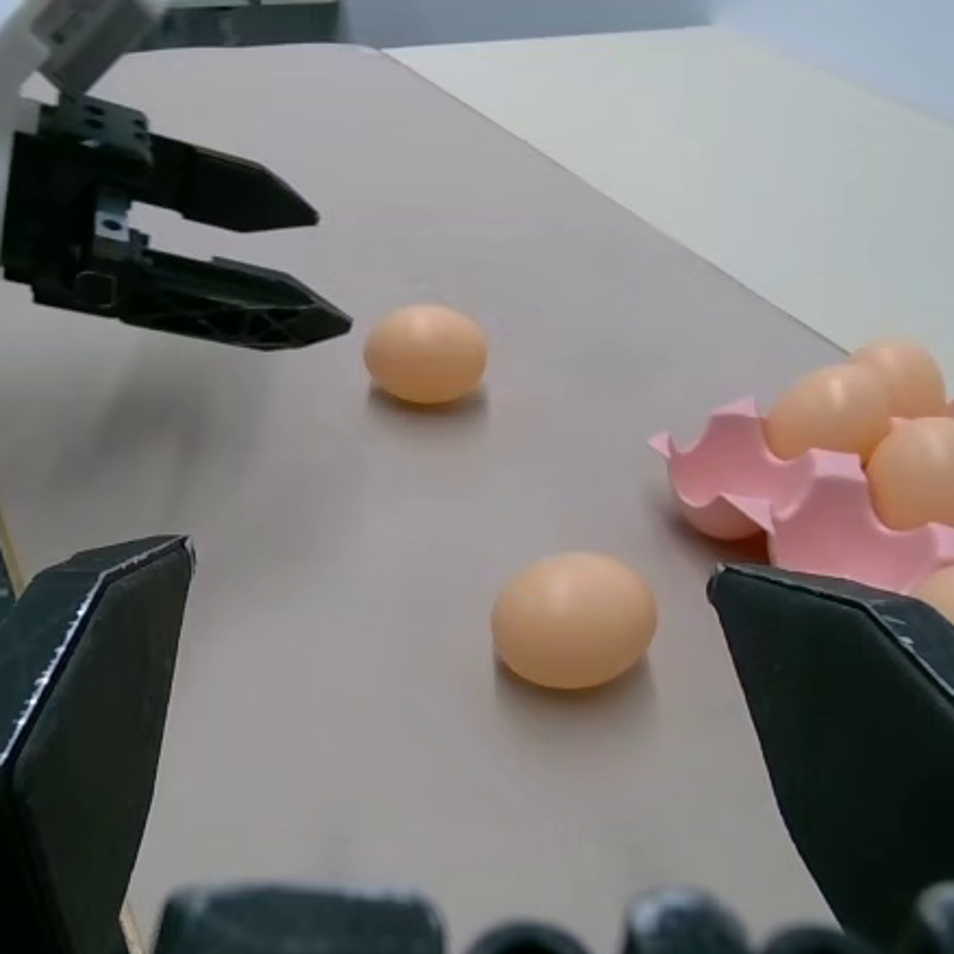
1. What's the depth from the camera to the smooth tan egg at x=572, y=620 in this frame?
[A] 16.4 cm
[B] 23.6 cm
[B]
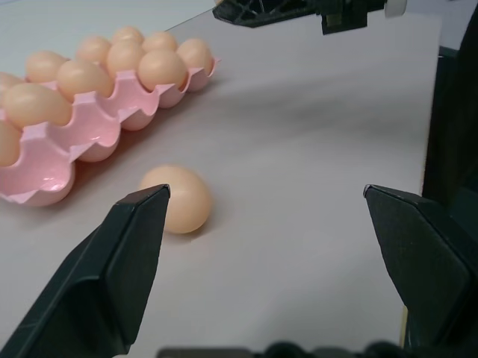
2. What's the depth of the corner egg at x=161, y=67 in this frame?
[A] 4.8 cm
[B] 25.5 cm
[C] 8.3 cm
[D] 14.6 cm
[B]
